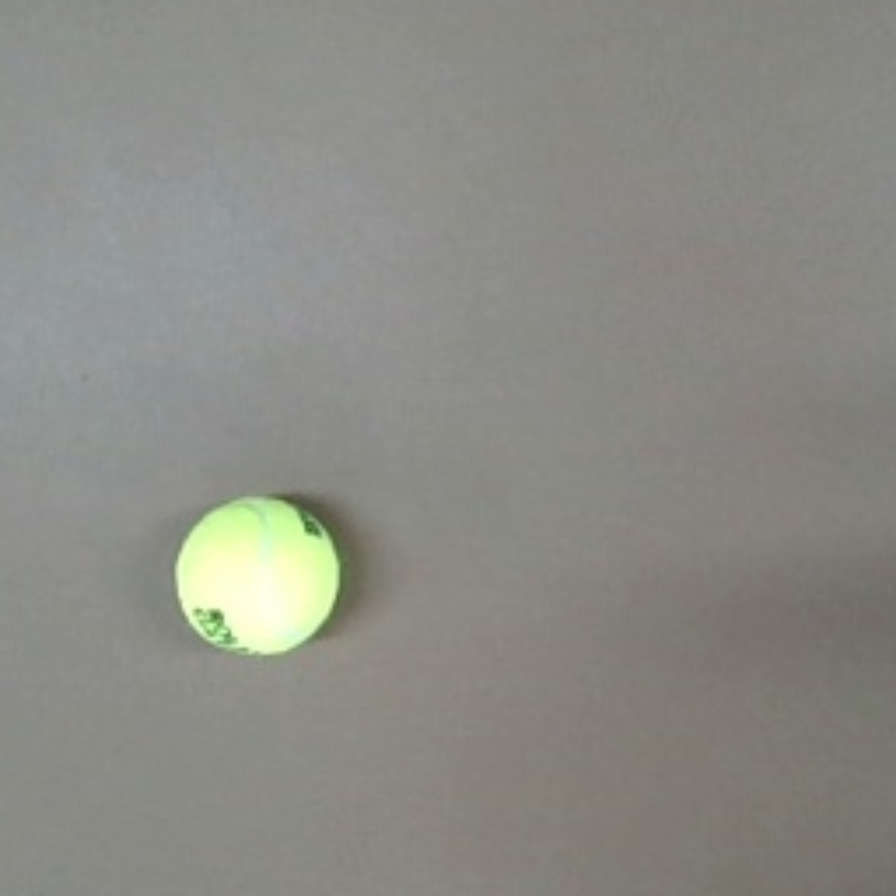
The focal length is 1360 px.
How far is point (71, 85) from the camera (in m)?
0.596
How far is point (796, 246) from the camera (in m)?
0.600
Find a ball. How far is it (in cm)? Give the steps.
Pixel: (257, 568)
Edge pixels: (176, 575), (337, 575)
Span in pixels = 337 - 176 = 161 px
Physical span ~ 6.8 cm
Depth = focal length * physical span / span in pixels = 1360 * 6.8 / 161 = 57.4 cm
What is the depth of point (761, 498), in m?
0.612
